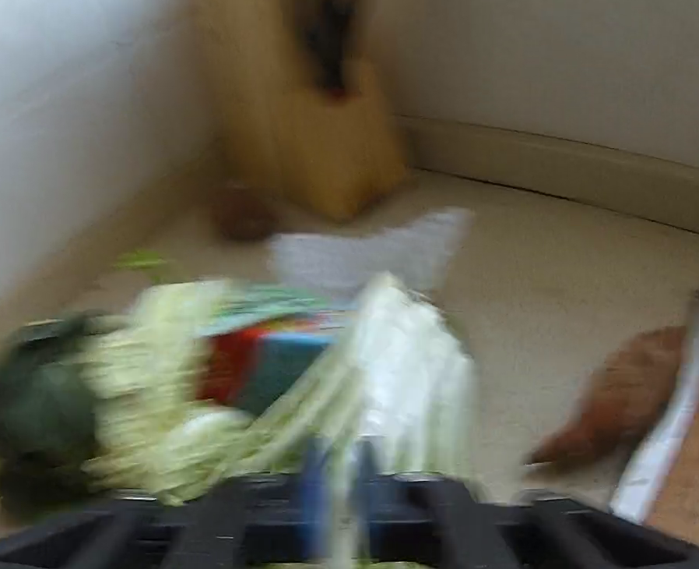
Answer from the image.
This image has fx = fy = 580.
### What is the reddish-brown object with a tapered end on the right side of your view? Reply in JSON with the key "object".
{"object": "sweet potato"}

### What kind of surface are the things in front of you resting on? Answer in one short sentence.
They are resting on a beige countertop in a corner against the walls.

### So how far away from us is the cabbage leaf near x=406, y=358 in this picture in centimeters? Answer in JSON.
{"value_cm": 17.0}

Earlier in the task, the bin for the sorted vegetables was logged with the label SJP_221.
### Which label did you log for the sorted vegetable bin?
SJP_221

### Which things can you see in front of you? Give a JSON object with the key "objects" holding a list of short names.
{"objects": ["pale leafy cabbage", "dark green rounded vegetable", "sweet potato", "wooden knife block", "round brown item", "red and blue package", "white crumpled sheet", "black gripper"]}

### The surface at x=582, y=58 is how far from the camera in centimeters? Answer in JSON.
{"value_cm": 33.3}

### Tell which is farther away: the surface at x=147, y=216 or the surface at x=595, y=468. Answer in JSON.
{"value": "surface at x=147, y=216"}

